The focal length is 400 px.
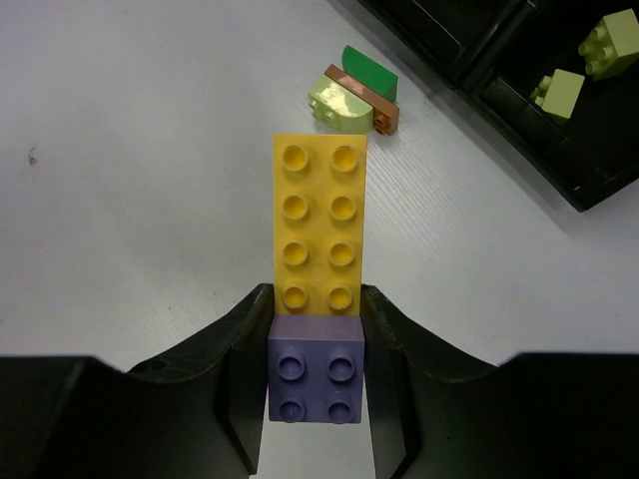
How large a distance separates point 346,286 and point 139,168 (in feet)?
0.890

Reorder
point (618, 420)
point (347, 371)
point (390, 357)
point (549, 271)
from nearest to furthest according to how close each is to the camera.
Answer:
point (618, 420), point (390, 357), point (347, 371), point (549, 271)

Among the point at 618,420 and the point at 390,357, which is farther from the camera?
the point at 390,357

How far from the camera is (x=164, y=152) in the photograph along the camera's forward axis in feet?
1.105

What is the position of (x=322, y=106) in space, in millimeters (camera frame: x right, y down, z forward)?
(5, -98, 292)

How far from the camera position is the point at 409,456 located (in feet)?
0.219

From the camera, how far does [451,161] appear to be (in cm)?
29.8

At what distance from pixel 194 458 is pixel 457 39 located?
29.2 centimetres

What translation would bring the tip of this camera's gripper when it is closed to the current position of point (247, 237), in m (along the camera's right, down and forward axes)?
(-0.055, -0.022, 0.164)

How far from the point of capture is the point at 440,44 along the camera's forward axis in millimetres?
274

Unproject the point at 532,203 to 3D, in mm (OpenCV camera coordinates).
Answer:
(158, -25, 284)

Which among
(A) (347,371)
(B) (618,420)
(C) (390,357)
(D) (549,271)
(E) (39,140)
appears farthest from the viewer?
(E) (39,140)

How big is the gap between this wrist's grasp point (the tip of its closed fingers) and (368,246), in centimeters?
15.4

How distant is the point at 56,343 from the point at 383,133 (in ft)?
1.040

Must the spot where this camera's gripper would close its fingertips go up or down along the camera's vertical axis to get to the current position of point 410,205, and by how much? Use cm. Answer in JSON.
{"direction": "up", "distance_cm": 4.6}

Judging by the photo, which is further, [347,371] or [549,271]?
[549,271]

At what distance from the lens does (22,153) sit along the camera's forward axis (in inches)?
14.16

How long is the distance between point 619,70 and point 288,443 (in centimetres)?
35.8

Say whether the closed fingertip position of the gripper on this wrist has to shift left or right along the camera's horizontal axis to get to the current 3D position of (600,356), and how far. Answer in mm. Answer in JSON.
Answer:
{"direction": "right", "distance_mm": 25}

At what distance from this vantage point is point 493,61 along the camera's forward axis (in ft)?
0.832

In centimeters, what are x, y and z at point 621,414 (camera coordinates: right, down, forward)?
(2.4, 1.4, 3.0)

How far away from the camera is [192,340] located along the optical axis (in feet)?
0.301

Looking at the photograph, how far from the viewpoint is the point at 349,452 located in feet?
0.900

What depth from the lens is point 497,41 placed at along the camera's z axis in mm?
247

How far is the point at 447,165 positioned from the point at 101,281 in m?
0.295

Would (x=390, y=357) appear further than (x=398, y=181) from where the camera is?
No
